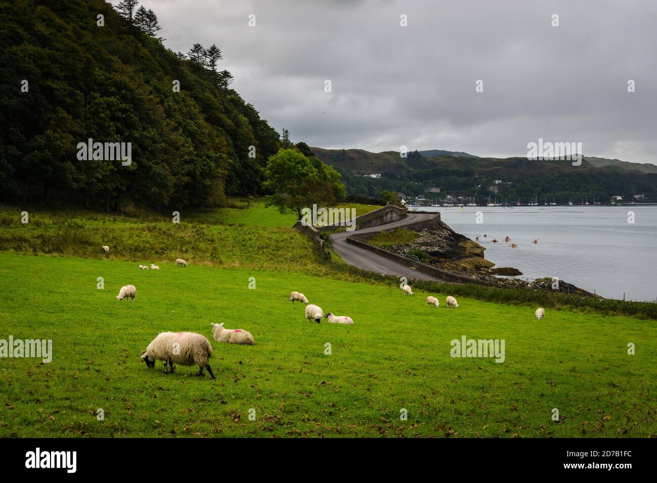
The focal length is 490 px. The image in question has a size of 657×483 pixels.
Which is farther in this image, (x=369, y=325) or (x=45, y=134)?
(x=45, y=134)

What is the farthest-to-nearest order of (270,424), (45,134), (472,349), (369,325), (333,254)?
(333,254), (45,134), (369,325), (472,349), (270,424)

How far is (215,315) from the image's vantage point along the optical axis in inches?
911

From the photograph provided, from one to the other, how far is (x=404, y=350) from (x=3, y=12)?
65.1 metres

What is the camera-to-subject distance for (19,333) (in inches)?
631

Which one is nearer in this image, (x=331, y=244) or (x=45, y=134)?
(x=45, y=134)

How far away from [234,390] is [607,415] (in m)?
10.0

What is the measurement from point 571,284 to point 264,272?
1810 inches

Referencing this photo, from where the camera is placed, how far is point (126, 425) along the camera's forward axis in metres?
10.0

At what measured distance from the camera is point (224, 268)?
44.4m

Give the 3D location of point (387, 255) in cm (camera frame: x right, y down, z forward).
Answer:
(821, 201, 6769)

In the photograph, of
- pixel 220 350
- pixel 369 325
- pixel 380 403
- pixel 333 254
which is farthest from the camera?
pixel 333 254

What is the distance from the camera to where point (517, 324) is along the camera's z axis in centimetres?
2988

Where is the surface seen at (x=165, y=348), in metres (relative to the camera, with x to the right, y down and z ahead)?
(-4.59, 3.02, 13.66)

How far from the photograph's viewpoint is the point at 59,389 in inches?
457

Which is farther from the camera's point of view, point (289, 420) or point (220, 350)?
point (220, 350)

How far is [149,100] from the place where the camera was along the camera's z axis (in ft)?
241

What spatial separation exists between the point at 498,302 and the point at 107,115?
52.9 metres

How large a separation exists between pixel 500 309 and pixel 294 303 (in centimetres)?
1695

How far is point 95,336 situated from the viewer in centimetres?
1677

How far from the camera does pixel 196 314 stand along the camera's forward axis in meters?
22.7

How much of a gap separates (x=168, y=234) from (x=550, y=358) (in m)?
42.7
